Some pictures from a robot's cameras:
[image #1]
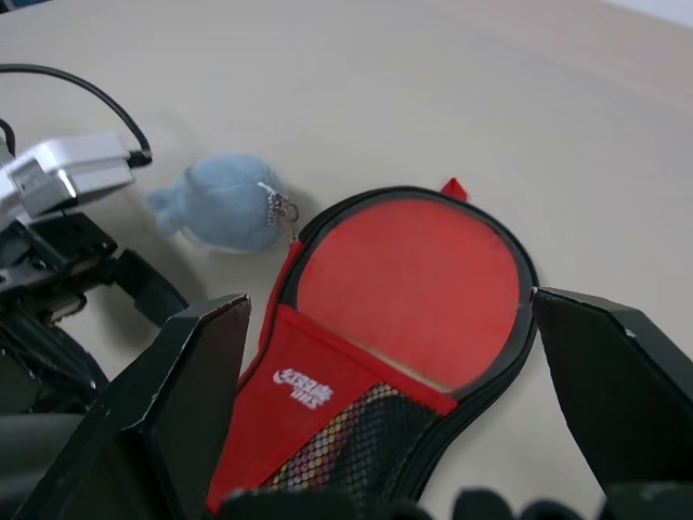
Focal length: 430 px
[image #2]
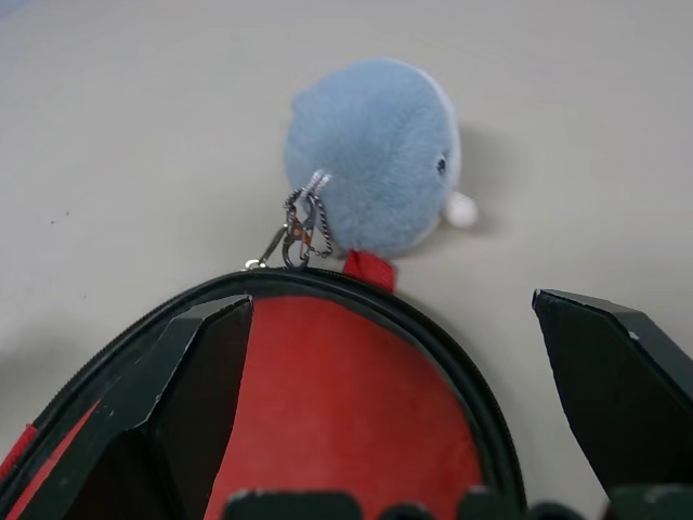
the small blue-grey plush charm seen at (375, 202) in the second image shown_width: 63 millimeters
